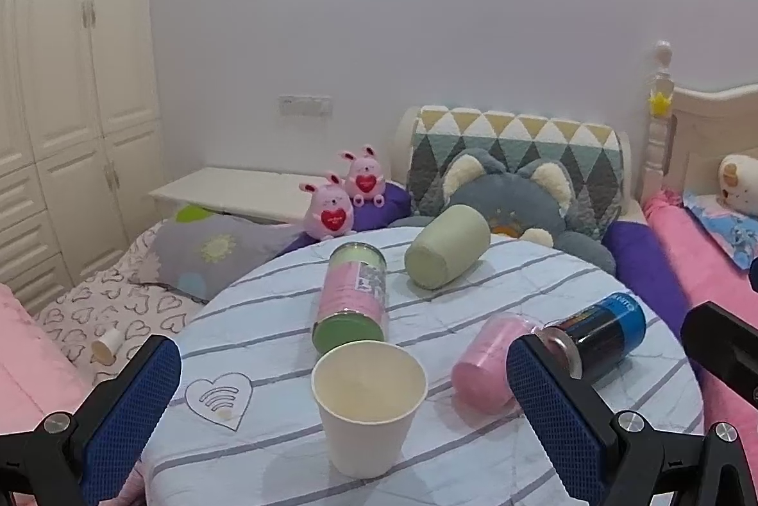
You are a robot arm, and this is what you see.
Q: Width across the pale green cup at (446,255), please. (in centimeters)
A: approximately 7.5 centimeters
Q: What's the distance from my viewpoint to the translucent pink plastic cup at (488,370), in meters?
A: approximately 0.276 meters
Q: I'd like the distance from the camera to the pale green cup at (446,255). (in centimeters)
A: approximately 44.5 centimeters
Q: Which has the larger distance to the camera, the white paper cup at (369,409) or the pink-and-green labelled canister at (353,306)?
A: the pink-and-green labelled canister
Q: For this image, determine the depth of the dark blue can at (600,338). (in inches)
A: approximately 10.9 inches
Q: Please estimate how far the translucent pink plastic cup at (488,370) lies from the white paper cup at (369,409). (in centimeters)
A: approximately 10.0 centimeters
